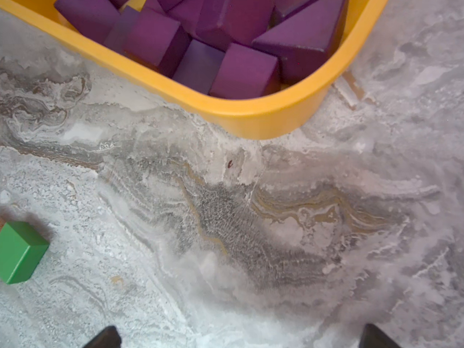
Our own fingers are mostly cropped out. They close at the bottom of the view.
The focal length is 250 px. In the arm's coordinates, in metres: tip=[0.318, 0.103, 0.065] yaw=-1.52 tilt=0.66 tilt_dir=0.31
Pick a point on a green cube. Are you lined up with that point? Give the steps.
Green cube: pixel (18, 247)
Where the gripper would land, going straight down: (254, 306)
Error right in the picture ≈ -0.162 m
Error up in the picture ≈ 0.030 m
Picture right, in the arm's axes = (cos(yaw), sin(yaw)) = (cos(-1.52), sin(-1.52)) = (0.051, -0.999)
Picture up, in the arm's axes = (-sin(yaw), cos(yaw)) = (0.999, 0.051)
Move = error right × picture right + error up × picture up = -0.162 × (0.051, -0.999) + 0.030 × (0.999, 0.051) = (0.022, 0.163) m
New position = tip + move = (0.318, 0.103) + (0.022, 0.163) = (0.340, 0.266) m
Distance to move = √(0.022² + 0.163²) = 0.164 m
Lined up (within 0.02 m)? 0.164 ≥ 0.02, so no
